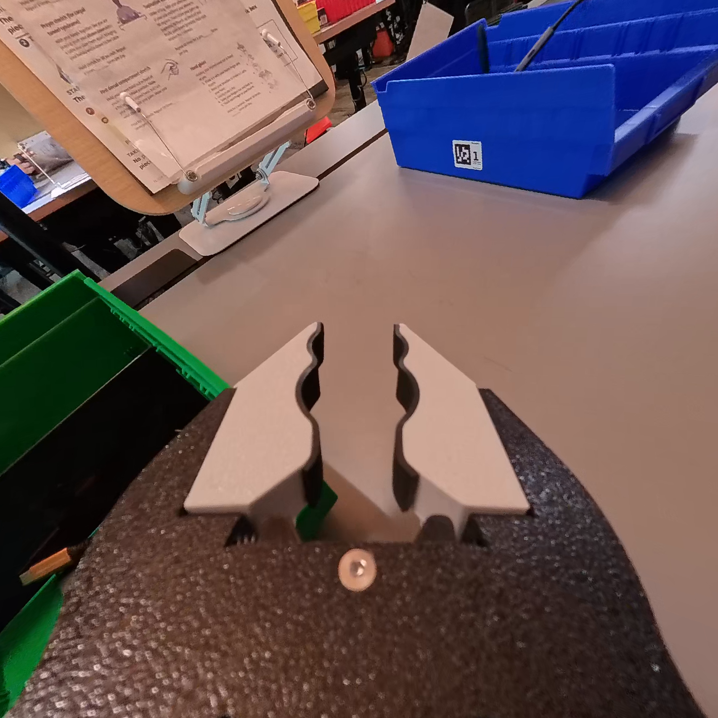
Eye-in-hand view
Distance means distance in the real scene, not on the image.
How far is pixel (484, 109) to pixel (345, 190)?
Roughly 217 millimeters in a straight line.

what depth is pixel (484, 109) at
I'd say 303 millimeters.

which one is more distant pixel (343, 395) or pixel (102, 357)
That would be pixel (102, 357).

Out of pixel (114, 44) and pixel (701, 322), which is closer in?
The nearer one is pixel (701, 322).

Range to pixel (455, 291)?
Somewhere near 272 millimeters.

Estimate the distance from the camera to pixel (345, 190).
It's roughly 464 millimeters from the lens.

